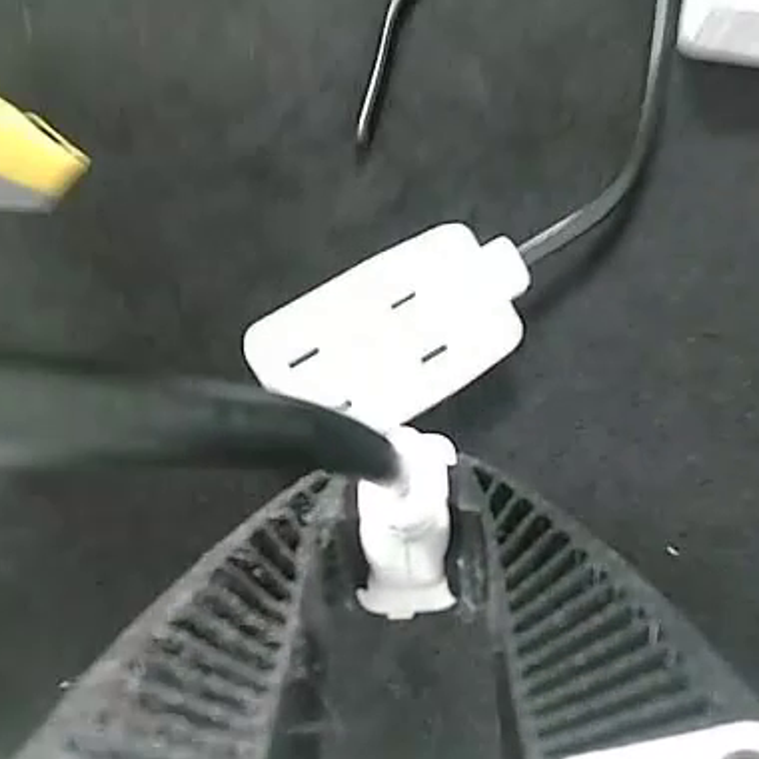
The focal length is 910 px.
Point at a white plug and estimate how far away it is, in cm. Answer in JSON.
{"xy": [402, 514], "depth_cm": 11.9}
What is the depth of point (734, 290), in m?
0.204
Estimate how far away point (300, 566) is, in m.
0.108
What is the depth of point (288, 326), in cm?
17.5
